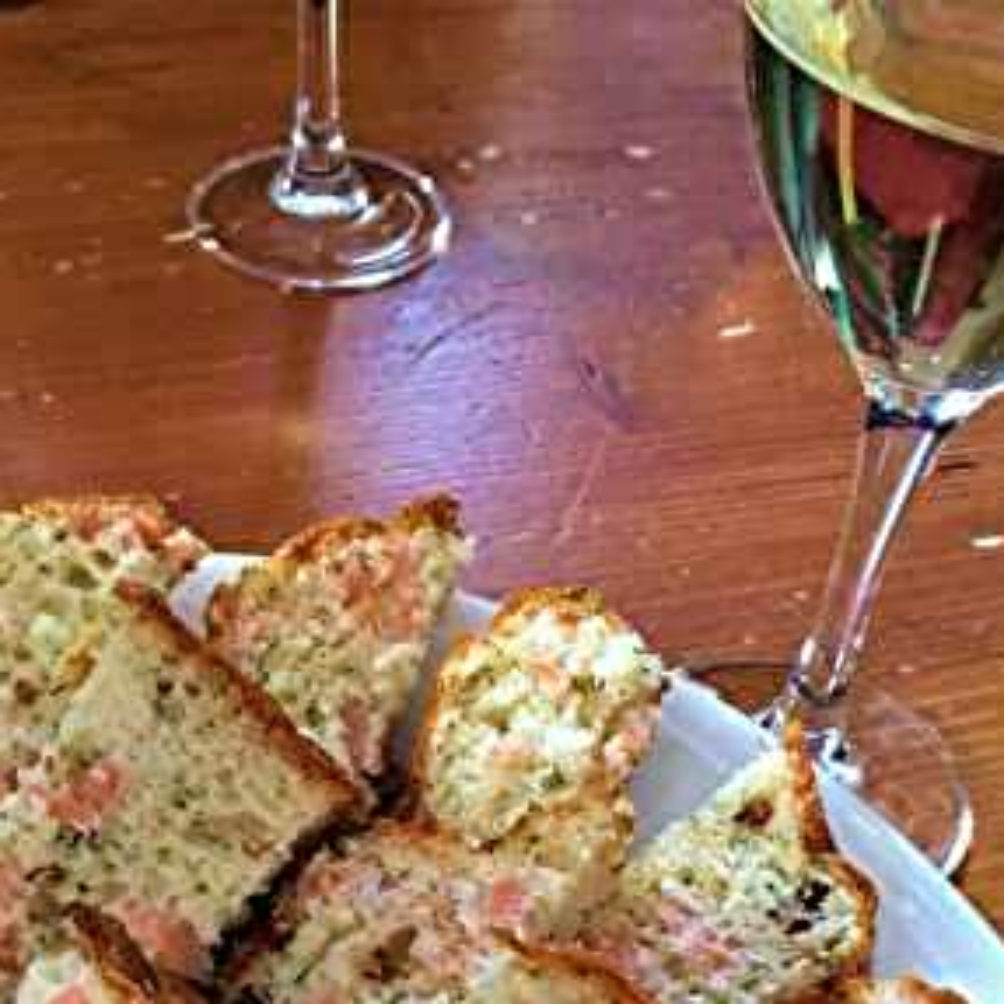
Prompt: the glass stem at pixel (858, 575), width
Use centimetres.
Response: Roughly 0.9 cm.

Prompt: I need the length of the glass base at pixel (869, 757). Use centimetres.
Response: Roughly 6.4 cm.

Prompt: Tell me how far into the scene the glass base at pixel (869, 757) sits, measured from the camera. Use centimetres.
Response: Roughly 66.3 cm.

